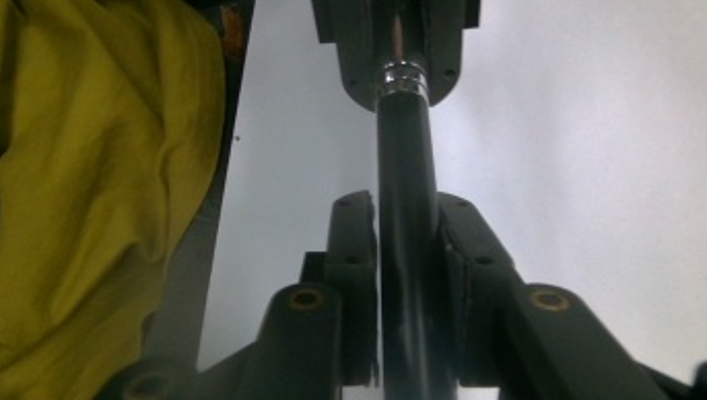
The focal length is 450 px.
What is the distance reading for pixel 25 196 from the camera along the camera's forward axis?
0.226 m

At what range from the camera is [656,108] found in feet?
0.548

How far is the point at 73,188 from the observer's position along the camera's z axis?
0.237m

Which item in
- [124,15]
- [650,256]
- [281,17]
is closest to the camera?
[650,256]

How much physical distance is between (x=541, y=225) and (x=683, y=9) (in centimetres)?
10.4

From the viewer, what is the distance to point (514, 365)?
0.063m

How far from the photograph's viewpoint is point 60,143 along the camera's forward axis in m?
0.241

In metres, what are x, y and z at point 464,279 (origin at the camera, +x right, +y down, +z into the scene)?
(0.019, 0.013, 0.075)

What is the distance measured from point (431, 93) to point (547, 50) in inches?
3.67

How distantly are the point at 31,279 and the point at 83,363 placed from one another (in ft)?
0.196

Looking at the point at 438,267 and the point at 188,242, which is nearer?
the point at 438,267

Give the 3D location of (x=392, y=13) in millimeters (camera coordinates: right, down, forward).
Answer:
(10, -48, 116)

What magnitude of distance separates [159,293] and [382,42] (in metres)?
0.207

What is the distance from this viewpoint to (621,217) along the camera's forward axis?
16.2 cm

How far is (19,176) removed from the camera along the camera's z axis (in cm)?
22.7

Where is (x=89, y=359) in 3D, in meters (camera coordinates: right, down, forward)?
(-0.149, 0.090, 0.253)

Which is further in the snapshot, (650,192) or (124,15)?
(124,15)

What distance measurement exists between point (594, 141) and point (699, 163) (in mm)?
37

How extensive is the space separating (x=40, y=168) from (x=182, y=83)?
3.65 inches

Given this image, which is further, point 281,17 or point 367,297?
point 281,17

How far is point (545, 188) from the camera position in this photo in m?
0.168

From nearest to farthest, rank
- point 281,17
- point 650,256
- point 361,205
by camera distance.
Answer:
1. point 361,205
2. point 650,256
3. point 281,17

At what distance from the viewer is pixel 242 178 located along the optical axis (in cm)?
18.9
